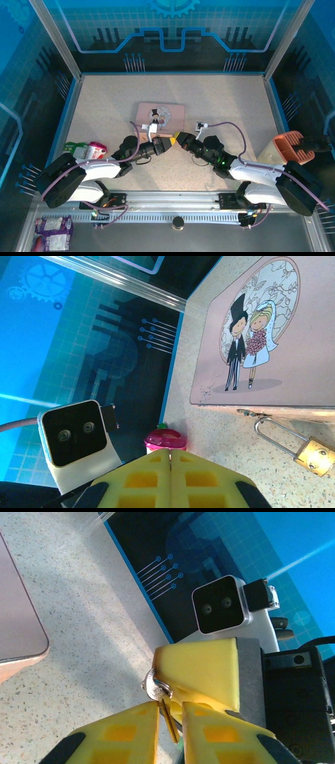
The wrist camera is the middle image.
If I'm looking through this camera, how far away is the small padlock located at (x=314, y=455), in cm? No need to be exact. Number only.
19
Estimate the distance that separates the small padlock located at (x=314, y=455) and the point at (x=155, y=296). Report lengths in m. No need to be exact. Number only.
0.76
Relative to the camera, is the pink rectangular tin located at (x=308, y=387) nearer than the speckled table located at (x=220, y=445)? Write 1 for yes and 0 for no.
1
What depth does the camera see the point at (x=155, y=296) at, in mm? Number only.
805
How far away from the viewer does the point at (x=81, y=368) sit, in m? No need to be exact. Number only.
0.69
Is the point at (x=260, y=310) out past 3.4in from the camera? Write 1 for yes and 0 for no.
1
